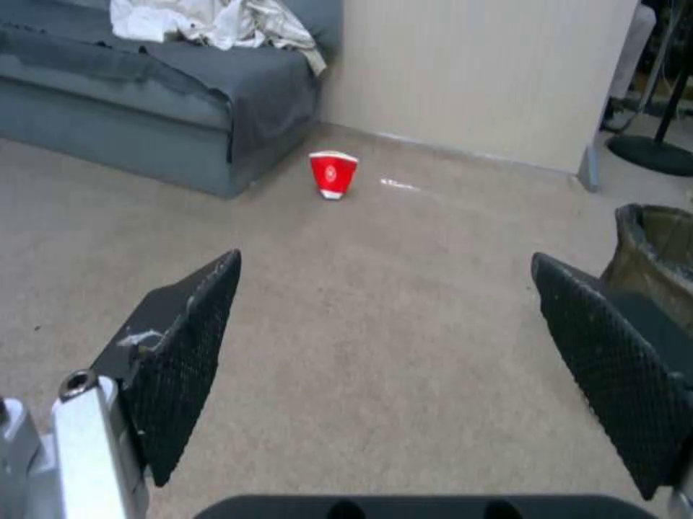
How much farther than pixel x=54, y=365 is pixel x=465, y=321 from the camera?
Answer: 21 cm
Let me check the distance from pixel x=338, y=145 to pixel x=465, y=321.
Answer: 89 cm
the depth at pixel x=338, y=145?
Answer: 148 cm
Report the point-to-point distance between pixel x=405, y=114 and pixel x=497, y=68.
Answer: 40 cm
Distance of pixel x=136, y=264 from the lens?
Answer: 79 cm
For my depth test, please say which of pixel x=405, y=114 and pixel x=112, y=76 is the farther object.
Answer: Pixel x=405, y=114
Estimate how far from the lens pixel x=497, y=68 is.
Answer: 145 cm
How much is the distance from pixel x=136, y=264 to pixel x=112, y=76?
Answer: 49 cm
